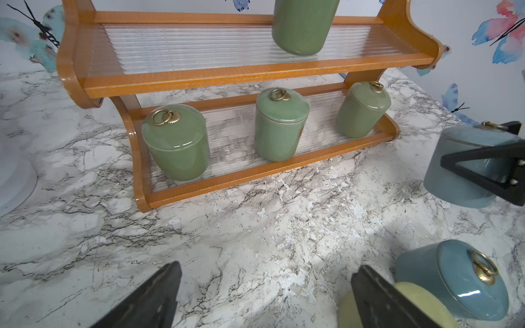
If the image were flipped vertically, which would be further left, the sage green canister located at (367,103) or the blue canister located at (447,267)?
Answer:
the sage green canister
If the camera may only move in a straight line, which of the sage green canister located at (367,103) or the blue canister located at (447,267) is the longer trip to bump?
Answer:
the sage green canister
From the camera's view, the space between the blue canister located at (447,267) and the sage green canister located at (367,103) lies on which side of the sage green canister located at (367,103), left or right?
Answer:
right
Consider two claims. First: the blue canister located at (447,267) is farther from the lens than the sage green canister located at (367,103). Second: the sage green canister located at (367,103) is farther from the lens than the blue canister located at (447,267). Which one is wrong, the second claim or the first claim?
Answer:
the first claim
